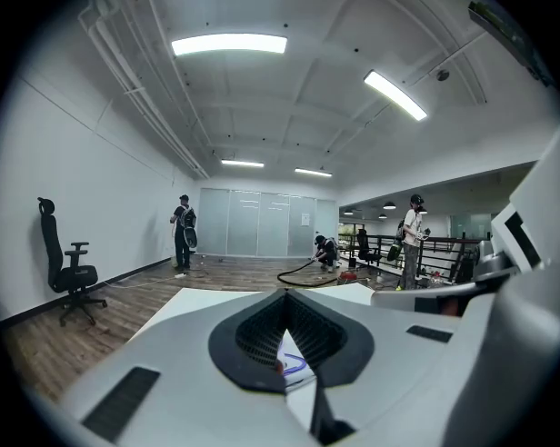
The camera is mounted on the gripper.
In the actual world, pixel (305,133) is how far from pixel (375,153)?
207 centimetres
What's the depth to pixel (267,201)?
472 centimetres
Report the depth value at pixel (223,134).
342 centimetres
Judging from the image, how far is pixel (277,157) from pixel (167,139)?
318 centimetres
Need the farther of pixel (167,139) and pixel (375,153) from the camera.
pixel (375,153)
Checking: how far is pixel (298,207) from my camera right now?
489 centimetres
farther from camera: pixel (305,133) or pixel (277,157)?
pixel (277,157)
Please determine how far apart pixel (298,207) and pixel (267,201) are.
113 centimetres
